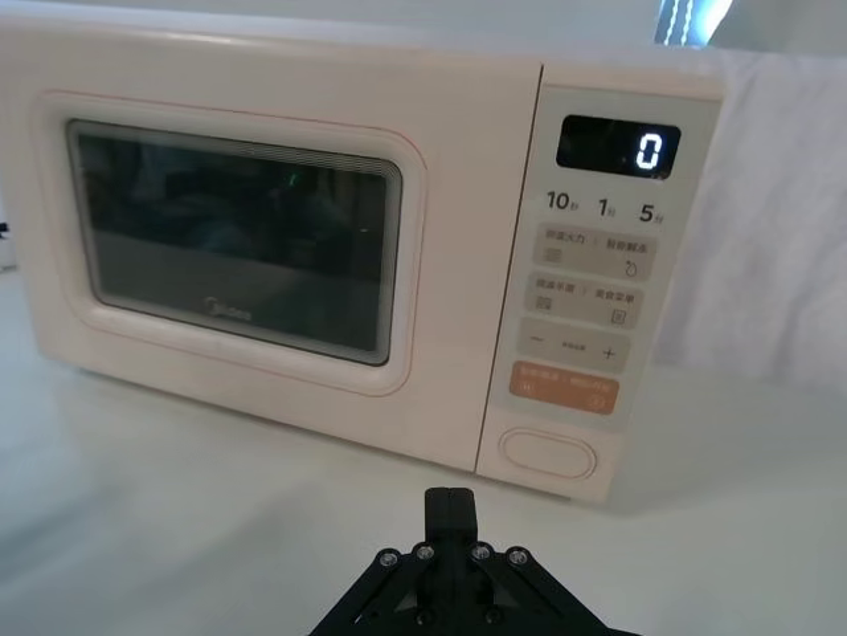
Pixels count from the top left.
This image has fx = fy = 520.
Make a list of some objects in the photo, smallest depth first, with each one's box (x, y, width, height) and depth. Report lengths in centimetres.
- white microwave oven: [0, 3, 721, 498], 29.8 cm
- white curtain: [655, 52, 192, 342], 56.4 cm

